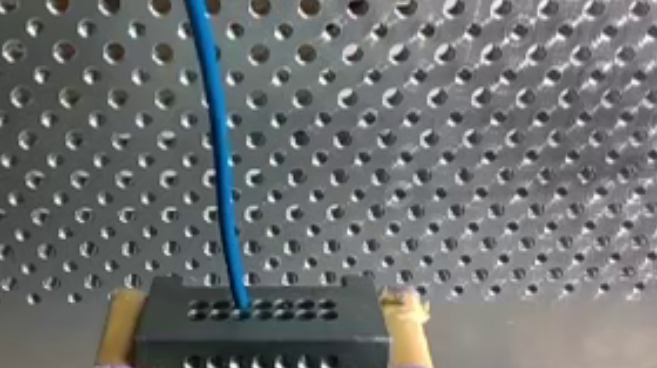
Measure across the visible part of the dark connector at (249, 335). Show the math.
True span ≈ 3.5 cm
Edge pixels: (137, 335), (385, 335)
Apparent span = 385 - 137 = 248 px
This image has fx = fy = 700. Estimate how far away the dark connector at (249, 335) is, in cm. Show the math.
Distance = focal length * true span / apparent span = 700 * 3.5 / 248 = 9.9 cm
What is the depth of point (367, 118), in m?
0.320
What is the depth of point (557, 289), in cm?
37.8
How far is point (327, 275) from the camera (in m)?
0.365
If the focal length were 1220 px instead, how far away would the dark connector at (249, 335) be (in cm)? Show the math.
Distance = focal length * true span / apparent span = 1220 * 3.5 / 248 = 17.2 cm
